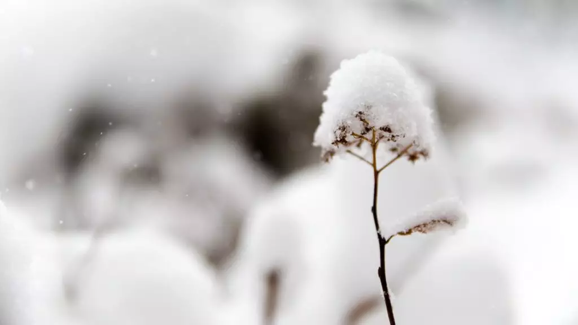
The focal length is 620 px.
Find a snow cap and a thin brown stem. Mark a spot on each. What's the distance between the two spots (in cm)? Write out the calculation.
Snow cap: pixel (375, 109), depth ≈ 26.5 cm
Thin brown stem: pixel (380, 235), depth ≈ 23.9 cm
Offset in the image plane ≈ 5.1 cm
Depth offset = 26.5 - 23.9 = 2.6 cm
Total distance = √(offset in the image plane² + depth offset²) = √(5.1² + 2.6²) = 5.7 cm
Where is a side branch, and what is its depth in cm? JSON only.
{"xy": [395, 158], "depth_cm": 25.8}
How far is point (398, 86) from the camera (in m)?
0.276
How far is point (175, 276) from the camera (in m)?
0.366
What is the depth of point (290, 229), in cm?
39.4
